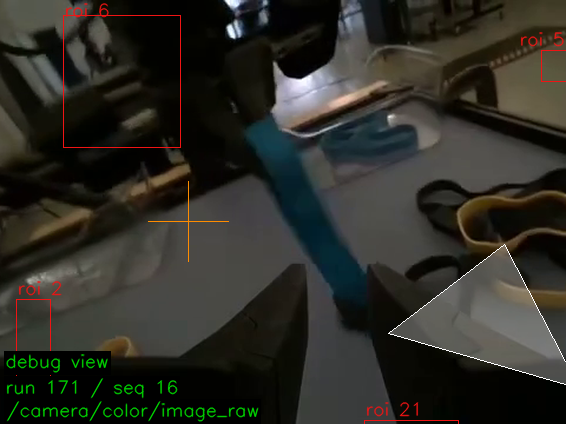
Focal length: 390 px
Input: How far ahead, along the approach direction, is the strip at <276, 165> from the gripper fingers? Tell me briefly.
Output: Approximately 9.3 cm.
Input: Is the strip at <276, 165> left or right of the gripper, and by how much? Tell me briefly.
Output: Roughly 2.4 cm to the left.
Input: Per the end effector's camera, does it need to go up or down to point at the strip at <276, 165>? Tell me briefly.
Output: Go up.
